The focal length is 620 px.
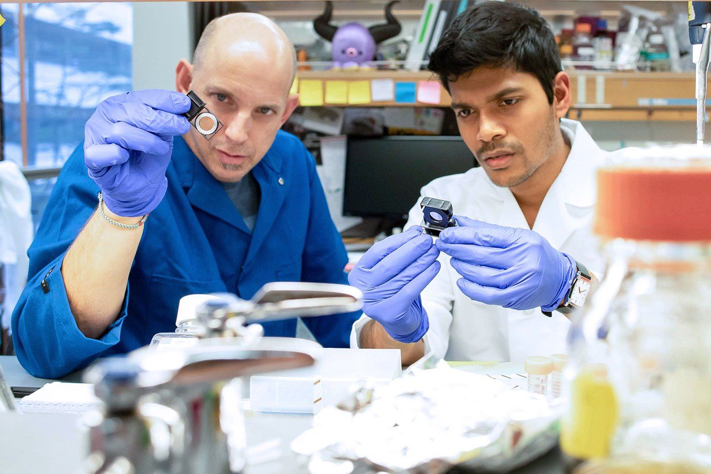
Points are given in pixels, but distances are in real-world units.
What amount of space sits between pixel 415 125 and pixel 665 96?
44.1 inches

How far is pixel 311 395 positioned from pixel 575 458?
431 millimetres

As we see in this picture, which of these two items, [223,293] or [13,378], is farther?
[223,293]

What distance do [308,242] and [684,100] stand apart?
192cm

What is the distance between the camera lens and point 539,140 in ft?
4.81

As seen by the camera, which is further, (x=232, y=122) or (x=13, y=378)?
(x=232, y=122)

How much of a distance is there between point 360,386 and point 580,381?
29 cm

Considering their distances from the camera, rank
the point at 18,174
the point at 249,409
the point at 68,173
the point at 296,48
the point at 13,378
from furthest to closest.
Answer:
the point at 296,48
the point at 18,174
the point at 68,173
the point at 13,378
the point at 249,409

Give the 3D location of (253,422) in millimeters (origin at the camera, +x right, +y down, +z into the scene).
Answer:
(-103, 185, 625)

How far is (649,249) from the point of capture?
0.36 meters

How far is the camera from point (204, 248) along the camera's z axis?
1434 mm

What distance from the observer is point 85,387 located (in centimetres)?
90

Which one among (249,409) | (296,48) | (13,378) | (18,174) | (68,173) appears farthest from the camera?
(296,48)

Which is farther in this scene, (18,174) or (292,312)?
(18,174)

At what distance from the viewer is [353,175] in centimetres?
308

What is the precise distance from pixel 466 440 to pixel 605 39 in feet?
8.85

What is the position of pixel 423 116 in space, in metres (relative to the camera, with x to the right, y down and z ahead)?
(0.34, -0.60, 3.11)

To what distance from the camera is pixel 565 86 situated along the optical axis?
5.09 feet

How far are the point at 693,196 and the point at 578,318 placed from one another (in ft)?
0.36

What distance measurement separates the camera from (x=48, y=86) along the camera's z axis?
3604 millimetres

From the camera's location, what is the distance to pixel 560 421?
1.45ft

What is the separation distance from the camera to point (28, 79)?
3.59 meters

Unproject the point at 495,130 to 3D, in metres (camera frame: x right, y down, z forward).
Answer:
(0.32, -0.24, 1.41)
